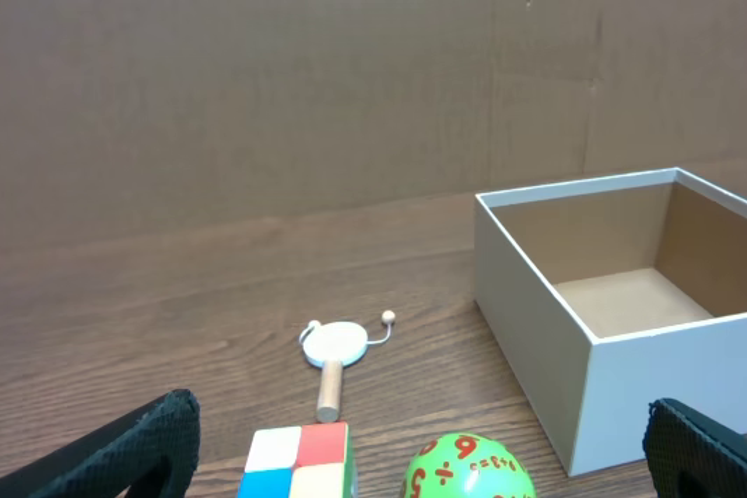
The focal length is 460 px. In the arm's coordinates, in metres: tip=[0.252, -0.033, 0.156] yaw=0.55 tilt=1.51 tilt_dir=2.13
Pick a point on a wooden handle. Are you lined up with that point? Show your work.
Wooden handle: pixel (330, 383)
Spot straight below the gripper: below the picture
Error right in the picture ≈ -0.074 m
Error up in the picture ≈ 0.163 m
Picture right, in the arm's axes = (cos(yaw), sin(yaw)) = (cos(0.55), sin(0.55)) = (0.853, 0.523)
Picture up, in the arm's axes = (-sin(yaw), cos(yaw)) = (-0.523, 0.853)
Move = error right × picture right + error up × picture up = -0.074 × (0.853, 0.523) + 0.163 × (-0.523, 0.853) = (-0.148, 0.100) m
Goal = tip + move = (0.252, -0.033) + (-0.148, 0.100) = (0.104, 0.067) m
Distance to move = √((-0.148)² + 0.100²) = 0.179 m
Lined up (within 0.02 m)? 0.179 ≥ 0.02, so no
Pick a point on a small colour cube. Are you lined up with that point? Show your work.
Small colour cube: pixel (300, 466)
Spot straight below the gripper: below the picture
Error right in the picture ≈ -0.068 m
Error up in the picture ≈ 0.075 m
Picture right, in the arm's axes = (cos(yaw), sin(yaw)) = (cos(0.55), sin(0.55)) = (0.853, 0.523)
Picture up, in the arm's axes = (-sin(yaw), cos(yaw)) = (-0.523, 0.853)
Move = error right × picture right + error up × picture up = -0.068 × (0.853, 0.523) + 0.075 × (-0.523, 0.853) = (-0.097, 0.028) m
Goal = tip + move = (0.252, -0.033) + (-0.097, 0.028) = (0.155, -0.005) m
Distance to move = √((-0.097)² + 0.028²) = 0.101 m
Lined up (within 0.02 m)? 0.101 ≥ 0.02, so no
